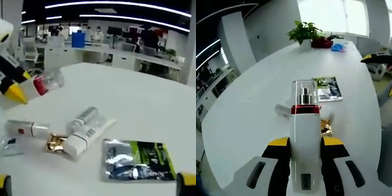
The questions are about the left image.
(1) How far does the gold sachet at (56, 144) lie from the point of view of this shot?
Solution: 29.4 cm
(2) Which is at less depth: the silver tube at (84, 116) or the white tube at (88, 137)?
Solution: the white tube
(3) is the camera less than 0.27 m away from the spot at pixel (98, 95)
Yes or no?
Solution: no
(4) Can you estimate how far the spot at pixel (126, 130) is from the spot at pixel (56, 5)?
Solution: 543.1 cm
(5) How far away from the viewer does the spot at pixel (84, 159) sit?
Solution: 26.6 cm
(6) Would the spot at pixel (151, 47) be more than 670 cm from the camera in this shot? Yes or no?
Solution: no
